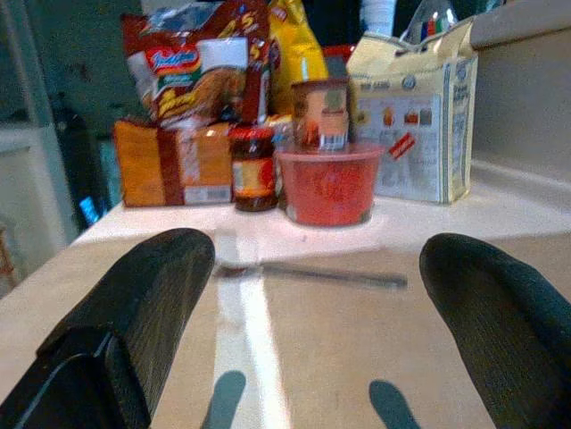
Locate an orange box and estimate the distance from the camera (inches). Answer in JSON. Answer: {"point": [172, 164], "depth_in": 18.9}
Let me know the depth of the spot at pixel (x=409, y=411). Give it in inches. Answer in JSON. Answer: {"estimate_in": 6.3}
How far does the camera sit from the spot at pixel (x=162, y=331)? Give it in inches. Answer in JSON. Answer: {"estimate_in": 2.9}
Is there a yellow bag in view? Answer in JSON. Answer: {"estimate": true}
